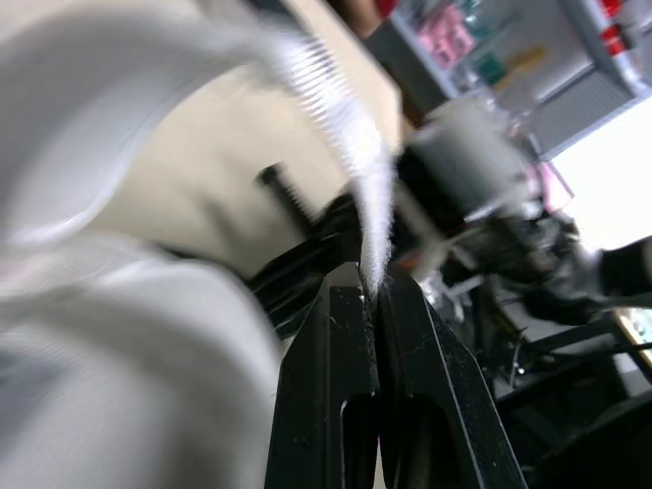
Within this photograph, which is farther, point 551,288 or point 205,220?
point 551,288

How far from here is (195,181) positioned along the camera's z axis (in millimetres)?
225

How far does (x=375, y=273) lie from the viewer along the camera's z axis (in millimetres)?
79

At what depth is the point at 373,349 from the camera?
6.4 centimetres

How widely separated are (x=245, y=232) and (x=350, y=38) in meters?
0.47

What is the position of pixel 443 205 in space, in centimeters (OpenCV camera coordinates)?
(4.6, -1.6, 16.0)

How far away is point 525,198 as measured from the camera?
148 millimetres

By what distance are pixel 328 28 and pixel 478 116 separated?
434 mm

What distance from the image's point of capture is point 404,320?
0.07 metres

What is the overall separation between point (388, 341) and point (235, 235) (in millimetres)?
173

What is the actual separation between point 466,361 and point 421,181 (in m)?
0.11

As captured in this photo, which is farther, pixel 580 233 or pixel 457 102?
pixel 580 233

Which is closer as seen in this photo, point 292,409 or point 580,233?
point 292,409

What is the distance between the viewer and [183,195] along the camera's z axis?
214mm

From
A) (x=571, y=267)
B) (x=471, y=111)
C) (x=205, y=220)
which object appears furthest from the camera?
(x=571, y=267)

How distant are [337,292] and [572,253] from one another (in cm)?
30.1

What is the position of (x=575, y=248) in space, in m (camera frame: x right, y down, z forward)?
(0.192, 0.003, 0.309)

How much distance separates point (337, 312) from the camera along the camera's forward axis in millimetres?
69

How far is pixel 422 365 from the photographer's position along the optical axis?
0.201 feet

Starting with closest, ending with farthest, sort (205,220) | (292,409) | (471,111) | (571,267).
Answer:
1. (292,409)
2. (471,111)
3. (205,220)
4. (571,267)

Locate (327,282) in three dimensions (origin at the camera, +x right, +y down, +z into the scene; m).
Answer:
(0.000, 0.007, 0.077)

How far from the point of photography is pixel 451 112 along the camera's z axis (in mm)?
148
